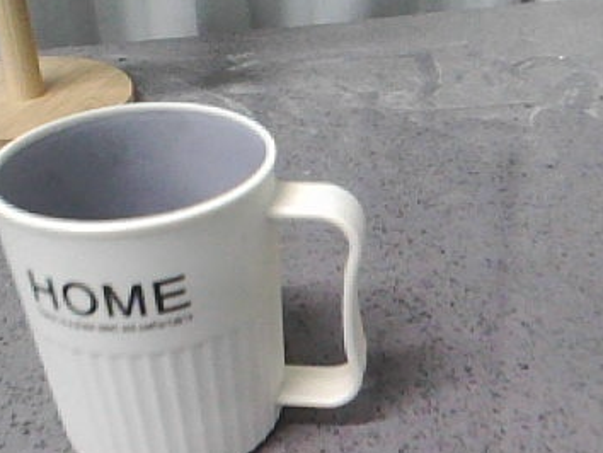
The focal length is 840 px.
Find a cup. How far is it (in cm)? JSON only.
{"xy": [159, 242], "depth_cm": 21.5}
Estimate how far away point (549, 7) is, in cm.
66.9
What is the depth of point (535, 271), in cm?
36.3
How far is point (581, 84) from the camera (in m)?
0.536
